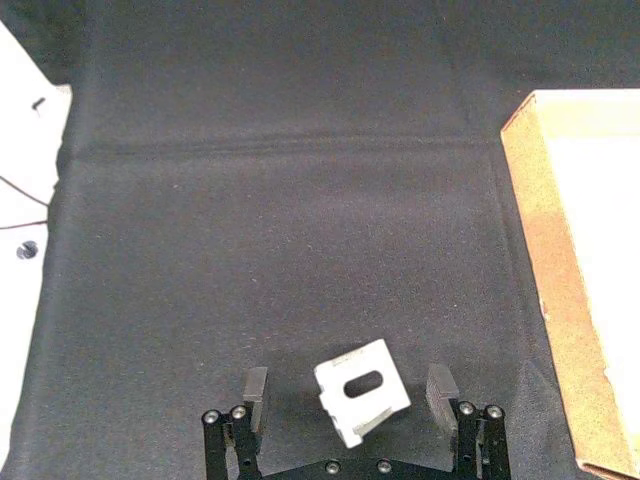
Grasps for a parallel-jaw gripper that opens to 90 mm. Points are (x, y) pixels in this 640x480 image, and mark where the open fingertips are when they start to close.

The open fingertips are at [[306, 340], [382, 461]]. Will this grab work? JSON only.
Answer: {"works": true}

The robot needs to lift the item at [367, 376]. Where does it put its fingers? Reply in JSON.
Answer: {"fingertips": [[333, 330], [388, 459]]}

